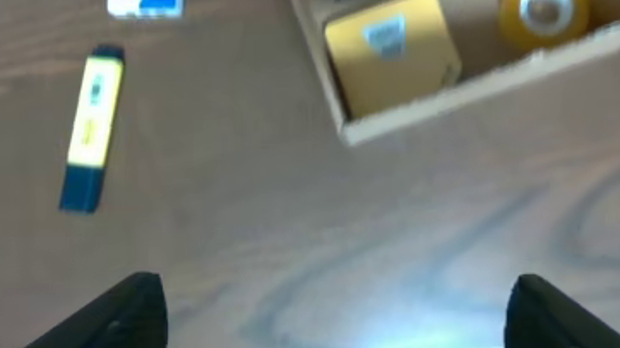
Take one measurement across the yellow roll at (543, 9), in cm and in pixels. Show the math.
Actual span ≈ 5.5 cm
Endpoints: (500, 9), (588, 9)
Span in the image = 588 - 500 = 88 px
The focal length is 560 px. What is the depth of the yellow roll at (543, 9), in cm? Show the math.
Depth = focal length * actual span / span in the image = 560 * 5.5 / 88 = 35.0 cm
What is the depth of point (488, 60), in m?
0.378
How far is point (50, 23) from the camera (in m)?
0.417
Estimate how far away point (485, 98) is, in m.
0.378
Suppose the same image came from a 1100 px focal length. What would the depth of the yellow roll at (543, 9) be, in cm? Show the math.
Depth = focal length * actual span / span in the image = 1100 * 5.5 / 88 = 68.8 cm
